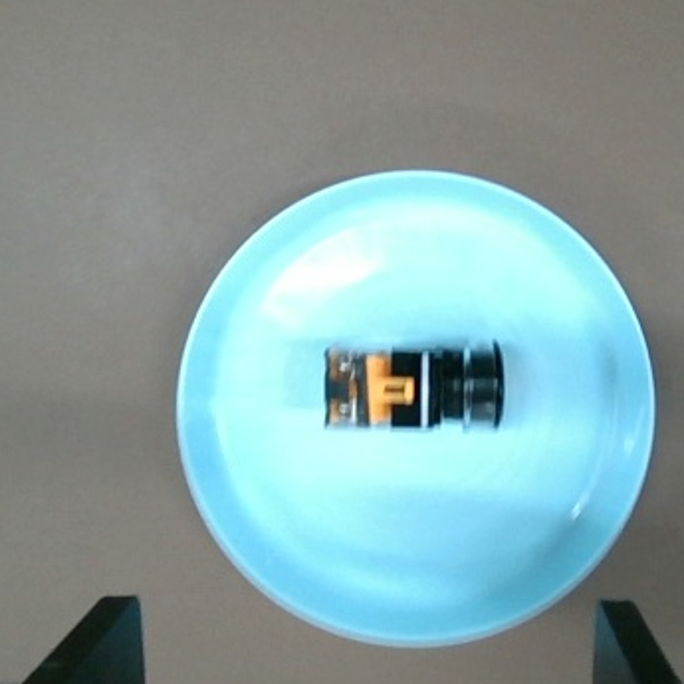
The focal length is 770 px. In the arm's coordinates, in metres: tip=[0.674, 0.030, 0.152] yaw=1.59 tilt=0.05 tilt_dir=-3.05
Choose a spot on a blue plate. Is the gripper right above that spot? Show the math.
Blue plate: pixel (395, 536)
Spot straight below the gripper: (393, 491)
Error right in the image ≈ 0.001 m
Error up in the image ≈ -0.018 m
Image right, in the arm's axes = (cos(yaw), sin(yaw)) = (cos(1.59), sin(1.59)) = (-0.019, 1.000)
Image up, in the arm's axes = (-sin(yaw), cos(yaw)) = (-1.000, -0.019)
Move = error right × image right + error up × image up = 0.001 × (-0.019, 1.000) + (-0.018) × (-1.000, -0.019) = (0.018, 0.001) m
New position = tip + move = (0.674, 0.030) + (0.018, 0.001) = (0.692, 0.031) m
Length of the move = √(0.018² + 0.001²) = 0.018 m
Lined up (within 0.02 m)? 0.018 < 0.02, so yes
